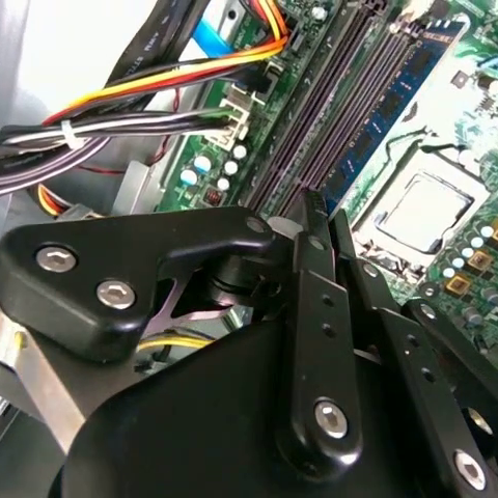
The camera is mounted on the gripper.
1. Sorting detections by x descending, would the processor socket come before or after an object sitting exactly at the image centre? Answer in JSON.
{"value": "before"}
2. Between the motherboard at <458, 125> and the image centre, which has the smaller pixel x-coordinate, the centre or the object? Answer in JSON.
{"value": "the centre"}
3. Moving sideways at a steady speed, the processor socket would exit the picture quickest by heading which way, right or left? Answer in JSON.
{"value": "right"}
